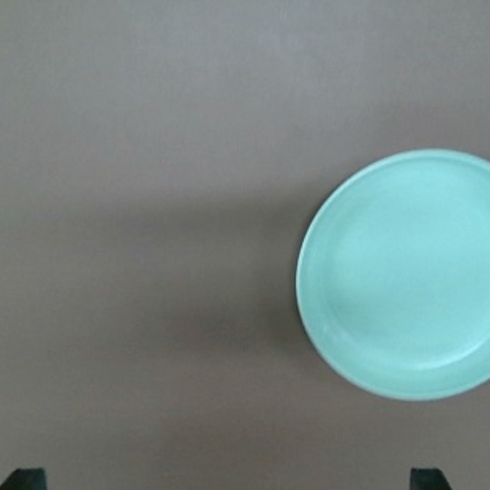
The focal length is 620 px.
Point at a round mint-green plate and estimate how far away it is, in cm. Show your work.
Position in the image: (425, 272)
Opposite edges: (424, 150), (424, 398)
Size in the image = 398 − 150 = 248 px
True size ≈ 19.8 cm
Depth = focal length × true size / size in the image = 620 × 19.8 / 248 = 49.5 cm
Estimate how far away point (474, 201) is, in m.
0.47
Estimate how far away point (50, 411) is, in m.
0.52
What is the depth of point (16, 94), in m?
0.47
